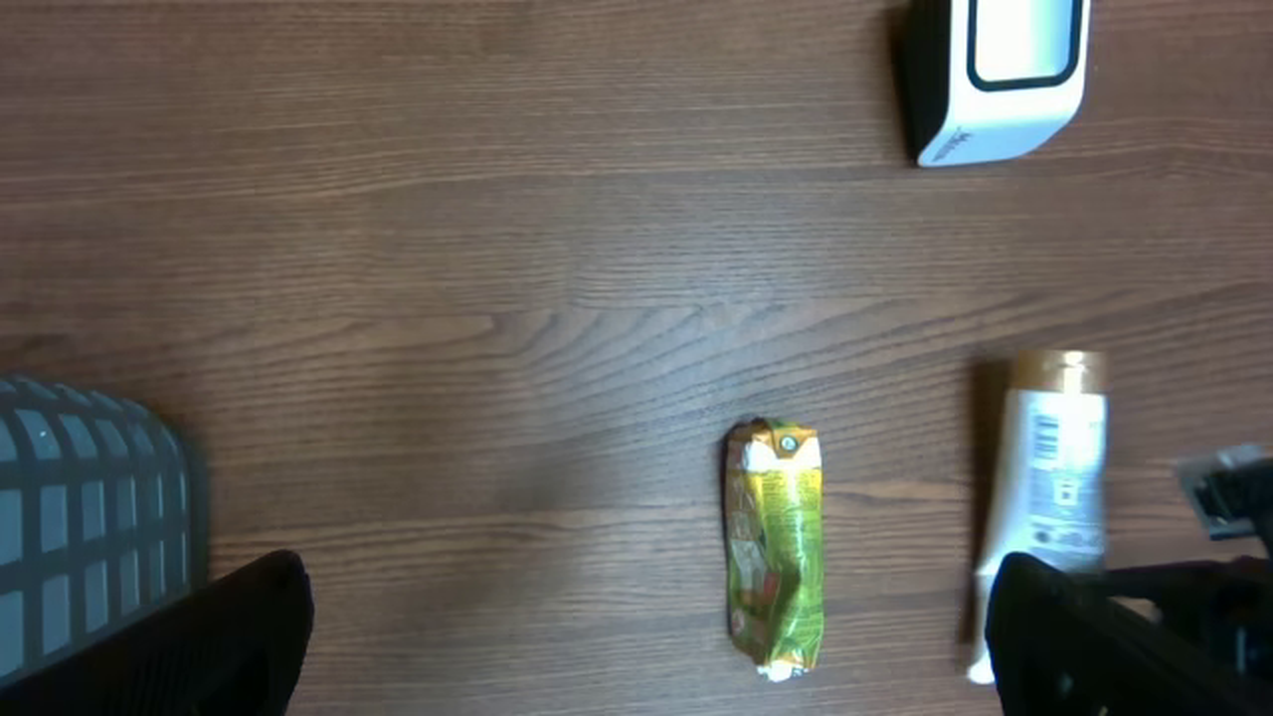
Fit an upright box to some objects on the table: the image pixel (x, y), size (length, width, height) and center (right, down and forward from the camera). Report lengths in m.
- green snack bar wrapper: [772, 486], [0.136, 0.047, 0.058], [0.079, 0.106, 0.378] m

